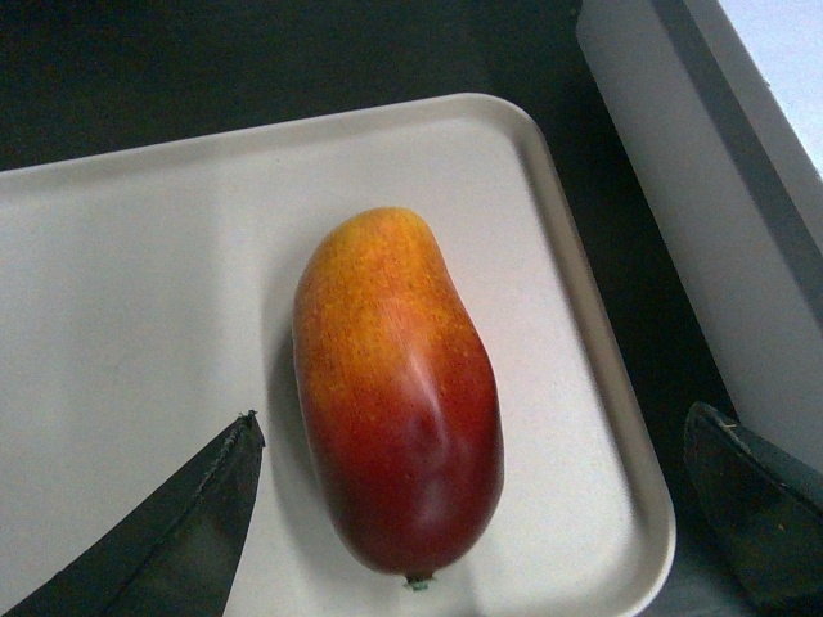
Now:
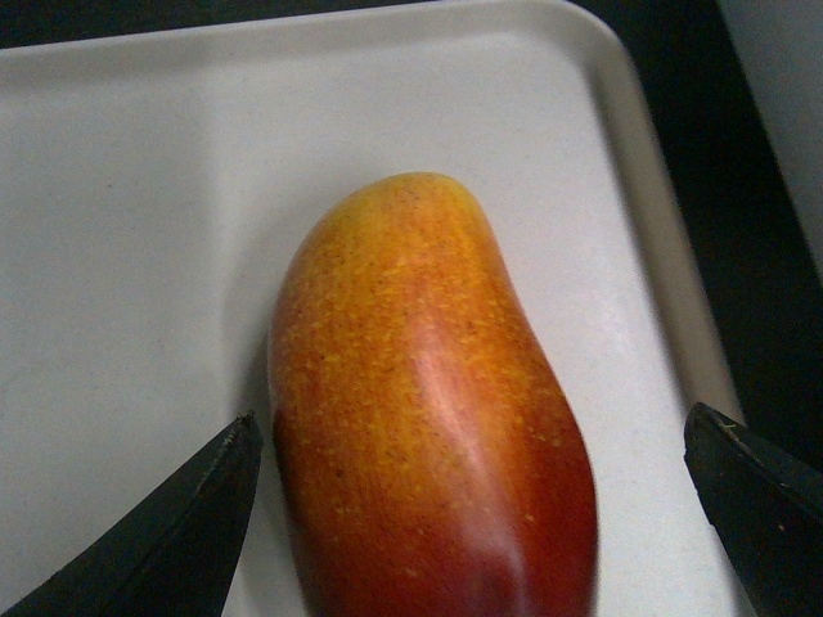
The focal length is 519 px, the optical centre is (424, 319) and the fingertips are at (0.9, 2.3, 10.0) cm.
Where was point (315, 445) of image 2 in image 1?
[318, 354]
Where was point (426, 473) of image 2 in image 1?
[380, 362]
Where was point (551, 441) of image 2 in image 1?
[461, 352]
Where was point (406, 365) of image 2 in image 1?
[370, 306]
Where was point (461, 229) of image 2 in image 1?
[409, 235]
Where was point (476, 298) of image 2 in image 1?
[416, 272]
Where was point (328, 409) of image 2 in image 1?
[326, 333]
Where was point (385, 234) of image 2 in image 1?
[361, 238]
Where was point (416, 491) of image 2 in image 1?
[374, 372]
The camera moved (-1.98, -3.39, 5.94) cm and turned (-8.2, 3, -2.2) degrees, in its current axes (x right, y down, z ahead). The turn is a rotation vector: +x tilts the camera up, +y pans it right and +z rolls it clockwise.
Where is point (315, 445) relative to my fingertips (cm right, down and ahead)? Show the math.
Same point in image 1: (318, 354)
Lens distortion: small
With the camera's turn undone = (318, 354) rotated by (8.2, -3, 2.2) degrees = (289, 275)
Parallax in y = 275 - 445 = -170 px
Pixels from centre = 275 - 319 = -44 px
Depth = (focal length * move down - pixels from centre * move ahead) / parallax = (519 * (-3.39) - (-44) * 5.94) / (-170) = (-1759.41 - (-261.36)) / (-170) = -1498.05 / (-170) = 8.8 cm
Right of the camera = (x - centre x) * depth / focal length = (315 - 424) * 8.8 / 519 = -1.8 cm
Down from the camera = (y - centre y) * depth / focal length = (445 - 319) * 8.8 / 519 = 2.1 cm
Offset = (right, down, depth) - fingertips = (-1.8, 2.1, 8.8) - (0.9, 2.3, 10.0) = (-2.7, -0.2, -1.2) cm
Is that point where the fingertips would close? maybe
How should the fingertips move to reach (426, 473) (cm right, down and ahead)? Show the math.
Same point in image 1: (380, 362)
Lens distortion: small
With the camera's turn undone = (380, 362) rotated by (8.2, -3, 2.2) degrees = (352, 285)
Parallax in y = 285 - 473 = -188 px
Pixels from centre = 285 - 319 = -34 px
Depth = (focal length * move down - pixels from centre * move ahead) / parallax = (519 * (-3.39) - (-34) * 5.94) / (-188) = (-1759.41 - (-201.96)) / (-188) = -1557.45 / (-188) = 8.3 cm
Right of the camera = (x - centre x) * depth / focal length = (426 - 424) * 8.3 / 519 = 0.0 cm
Down from the camera = (y - centre y) * depth / focal length = (473 - 319) * 8.3 / 519 = 2.5 cm
Offset = (right, down, depth) - fingertips = (0.0, 2.5, 8.3) - (0.9, 2.3, 10.0) = (-0.9, 0.2, -1.7) cm
Is that point where the fingertips would close? yes
